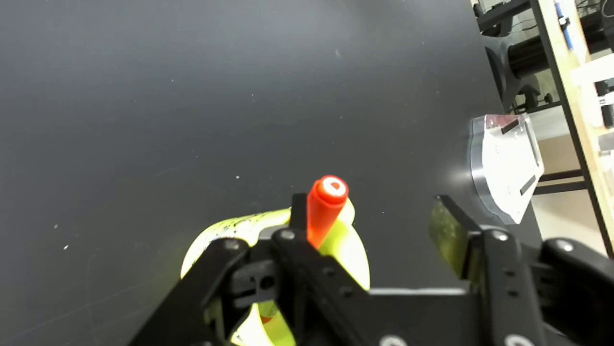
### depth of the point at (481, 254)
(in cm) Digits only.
11.0

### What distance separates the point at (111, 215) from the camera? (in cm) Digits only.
21.9

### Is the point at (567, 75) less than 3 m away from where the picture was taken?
yes

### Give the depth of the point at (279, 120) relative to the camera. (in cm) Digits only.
31.9

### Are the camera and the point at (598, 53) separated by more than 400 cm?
no

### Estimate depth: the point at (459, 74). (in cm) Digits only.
58.2

